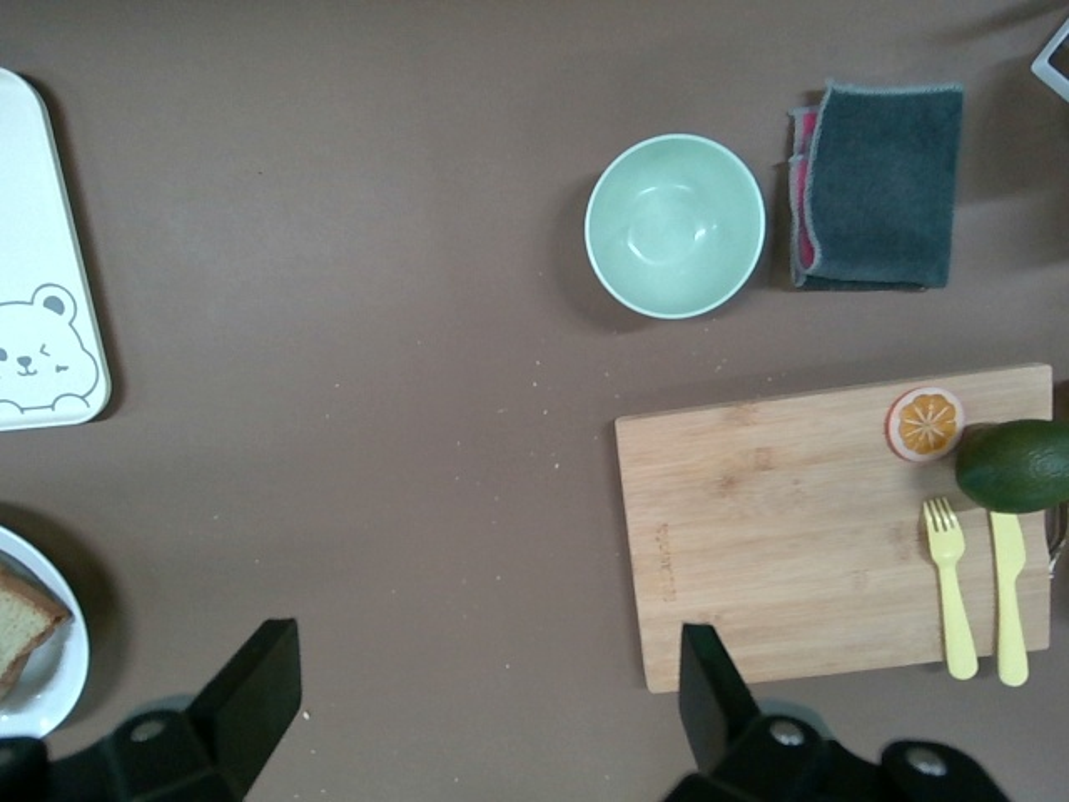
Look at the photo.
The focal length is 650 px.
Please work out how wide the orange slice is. 2.3 inches
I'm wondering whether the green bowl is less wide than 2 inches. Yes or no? no
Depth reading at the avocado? 17.3 inches
